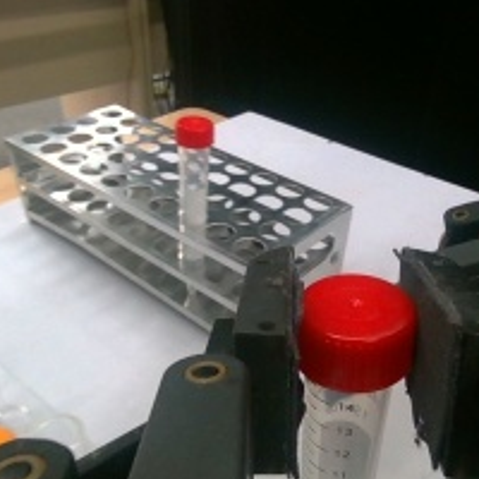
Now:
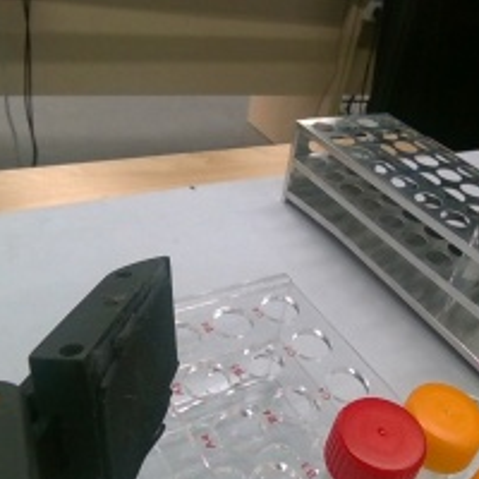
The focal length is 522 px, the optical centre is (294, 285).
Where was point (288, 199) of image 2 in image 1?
[32, 219]
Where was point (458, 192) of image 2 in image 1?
[174, 174]
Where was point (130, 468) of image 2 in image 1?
on the gripper
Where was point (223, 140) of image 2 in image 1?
hidden
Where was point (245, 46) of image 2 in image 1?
[25, 46]
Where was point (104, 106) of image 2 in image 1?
out of view
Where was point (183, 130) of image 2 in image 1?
out of view
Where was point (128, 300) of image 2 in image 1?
on the gripper
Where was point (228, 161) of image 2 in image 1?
out of view
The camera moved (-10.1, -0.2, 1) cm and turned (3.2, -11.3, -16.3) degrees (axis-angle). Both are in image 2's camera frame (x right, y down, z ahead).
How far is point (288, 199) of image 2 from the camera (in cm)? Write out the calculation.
In image 1: (32, 219)
Lens distortion: small
With the camera's turn undone = (32, 219) rotated by (-3.2, 11.3, 16.3) degrees = (173, 200)
Parallax in x = 173 - 288 = -115 px
Pixels from centre = 173 - 294 = -121 px
Depth = (focal length * move right - pixels from centre * move ahead) / parallax = (522 * (-10.1) - (-121) * 1) / (-115) = (-5272.2 - (-121)) / (-115) = -5151.2 / (-115) = 44.8 cm
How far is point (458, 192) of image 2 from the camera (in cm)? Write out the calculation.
In image 1: (174, 174)
Lens distortion: small
With the camera's turn undone = (174, 174) rotated by (-3.2, 11.3, 16.3) degrees = (309, 192)
Parallax in x = 309 - 458 = -149 px
Pixels from centre = 309 - 294 = 15 px
Depth = (focal length * move right - pixels from centre * move ahead) / parallax = (522 * (-10.1) - 15 * 1) / (-149) = (-5272.2 - 15) / (-149) = -5287.2 / (-149) = 35.5 cm
